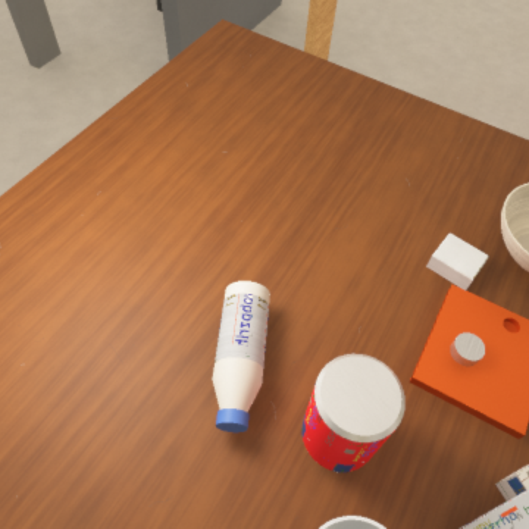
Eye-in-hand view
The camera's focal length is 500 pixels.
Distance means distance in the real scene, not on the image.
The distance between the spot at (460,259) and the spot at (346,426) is 29.4 centimetres.
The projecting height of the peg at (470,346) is 1.5 centimetres.
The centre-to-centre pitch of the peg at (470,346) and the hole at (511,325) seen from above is 7.0 centimetres.
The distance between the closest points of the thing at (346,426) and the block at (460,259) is 19.8 centimetres.
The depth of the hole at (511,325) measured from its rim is 0.8 centimetres.
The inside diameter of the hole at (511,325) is 1.9 centimetres.
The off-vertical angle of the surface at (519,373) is 90°.
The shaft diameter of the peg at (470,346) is 3.2 centimetres.
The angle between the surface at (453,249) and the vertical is 90°.
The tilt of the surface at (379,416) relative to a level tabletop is 0°.
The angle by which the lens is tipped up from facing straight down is 35°.
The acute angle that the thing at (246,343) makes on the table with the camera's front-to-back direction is 1°.
